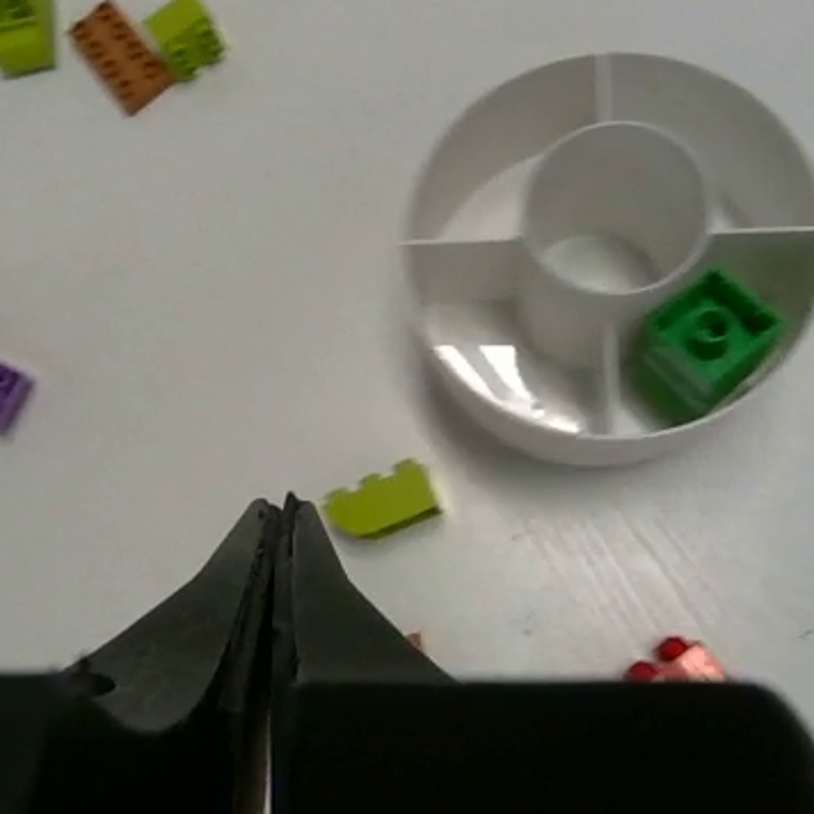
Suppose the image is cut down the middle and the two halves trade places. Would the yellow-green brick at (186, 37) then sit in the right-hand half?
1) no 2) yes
2)
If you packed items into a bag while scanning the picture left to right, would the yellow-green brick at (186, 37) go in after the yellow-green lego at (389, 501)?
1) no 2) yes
1)
